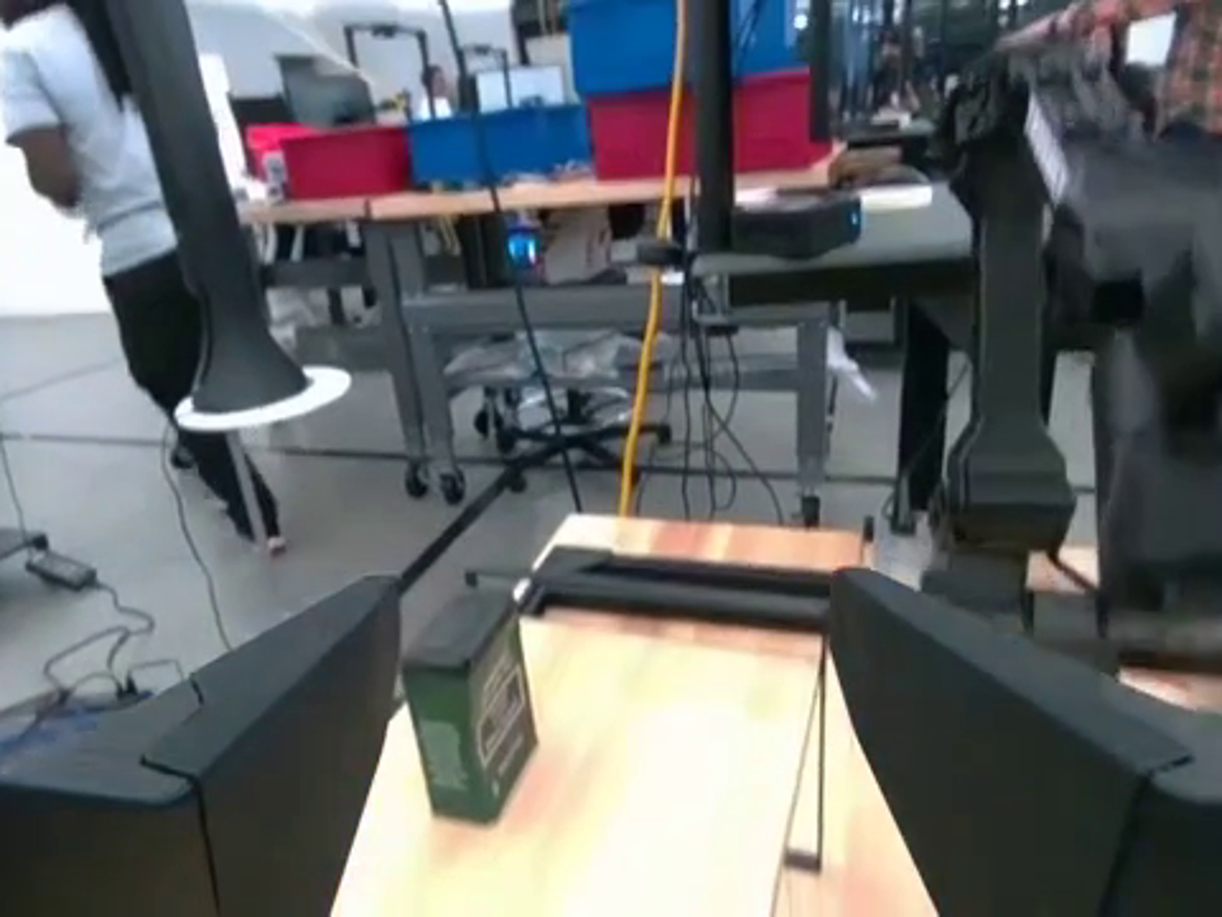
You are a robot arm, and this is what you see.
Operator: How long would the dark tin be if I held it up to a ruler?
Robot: 9 cm
